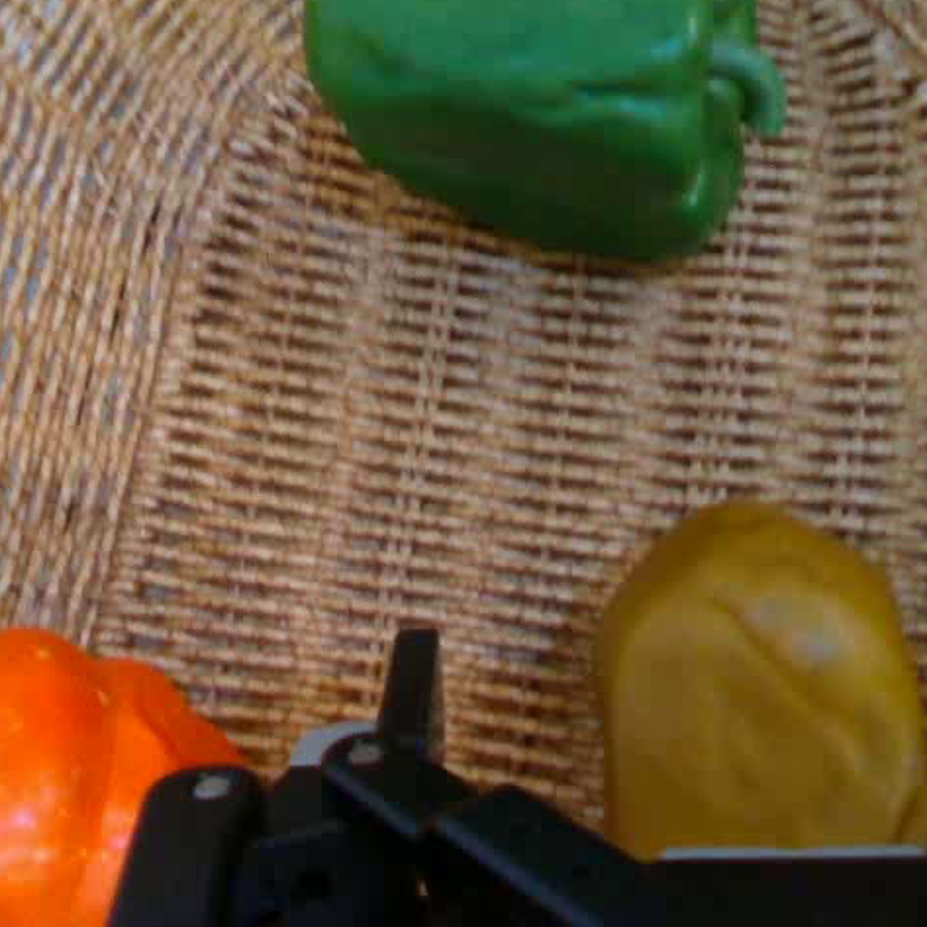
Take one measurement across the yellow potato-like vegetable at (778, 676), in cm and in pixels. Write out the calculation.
True size: about 4.7 cm
Edge pixels: (597, 683), (916, 672)
Size in pixels = sqrt((916 - 597)^2 + (683 - 672)^2) = 319 px
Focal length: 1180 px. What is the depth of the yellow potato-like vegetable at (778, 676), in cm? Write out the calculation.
Distance from the camera = focal length * true size / size in pixels = 1180 * 4.7 / 319 = 17.4 cm
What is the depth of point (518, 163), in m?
0.220
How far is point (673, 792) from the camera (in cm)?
17.2
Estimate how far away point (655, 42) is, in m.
0.195
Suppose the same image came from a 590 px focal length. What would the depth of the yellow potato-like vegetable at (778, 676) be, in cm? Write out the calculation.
Distance from the camera = focal length * true size / size in pixels = 590 * 4.7 / 319 = 8.7 cm
